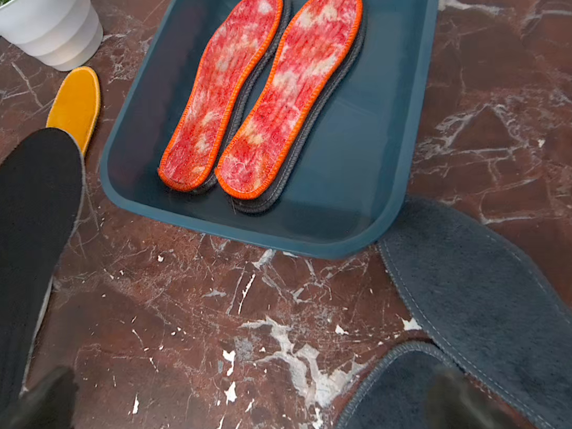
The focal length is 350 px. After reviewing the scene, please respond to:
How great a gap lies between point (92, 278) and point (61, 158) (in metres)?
0.121

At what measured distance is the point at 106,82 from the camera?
16.94 inches

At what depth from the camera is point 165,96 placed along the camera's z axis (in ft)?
1.138

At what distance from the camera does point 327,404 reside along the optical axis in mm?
264

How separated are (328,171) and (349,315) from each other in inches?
4.44

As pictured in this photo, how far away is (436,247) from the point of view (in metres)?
0.276

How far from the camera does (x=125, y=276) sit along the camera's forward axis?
1.082 ft

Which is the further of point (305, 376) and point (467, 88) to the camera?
point (467, 88)

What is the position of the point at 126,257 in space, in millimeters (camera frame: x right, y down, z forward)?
(-158, 39, 336)

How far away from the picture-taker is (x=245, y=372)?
0.924 ft

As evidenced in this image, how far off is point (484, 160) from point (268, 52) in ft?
0.728

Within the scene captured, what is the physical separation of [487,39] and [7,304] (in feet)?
1.492

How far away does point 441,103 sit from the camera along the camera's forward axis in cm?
32.0

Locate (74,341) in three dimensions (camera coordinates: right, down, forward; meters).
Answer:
(-0.197, 0.109, 0.319)

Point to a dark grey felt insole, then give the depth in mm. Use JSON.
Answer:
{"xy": [384, 421], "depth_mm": 249}

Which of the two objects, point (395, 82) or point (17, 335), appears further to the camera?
point (395, 82)

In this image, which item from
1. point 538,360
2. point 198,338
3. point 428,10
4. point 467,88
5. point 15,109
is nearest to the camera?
point 538,360

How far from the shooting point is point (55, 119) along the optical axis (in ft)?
1.375
